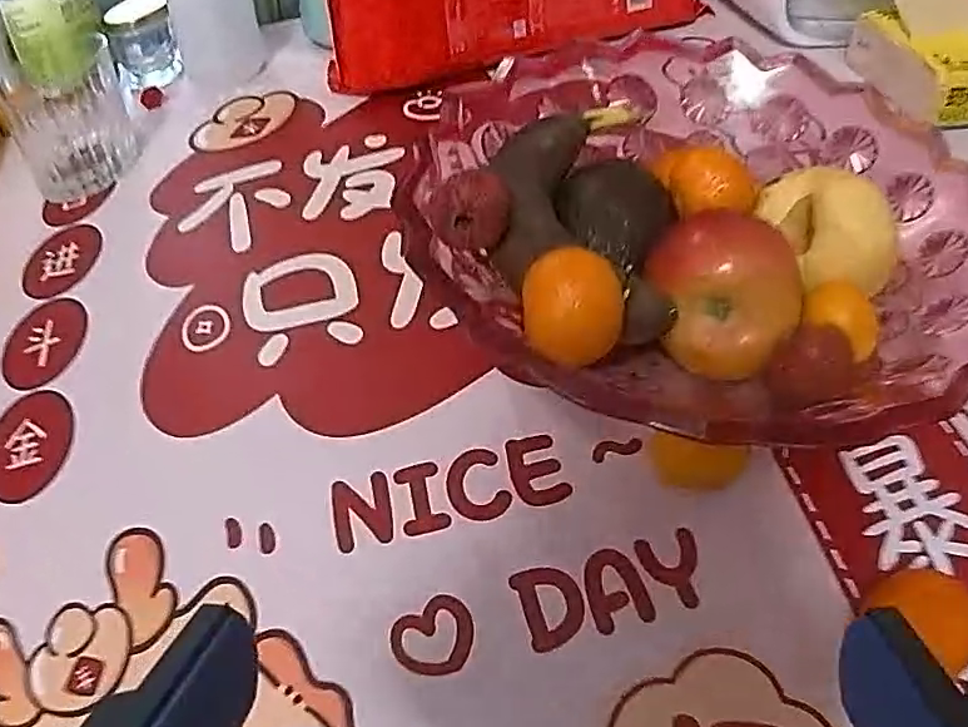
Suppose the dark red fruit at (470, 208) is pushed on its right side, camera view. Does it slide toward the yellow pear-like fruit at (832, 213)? No.
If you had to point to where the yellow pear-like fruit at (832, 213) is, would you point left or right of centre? Right.
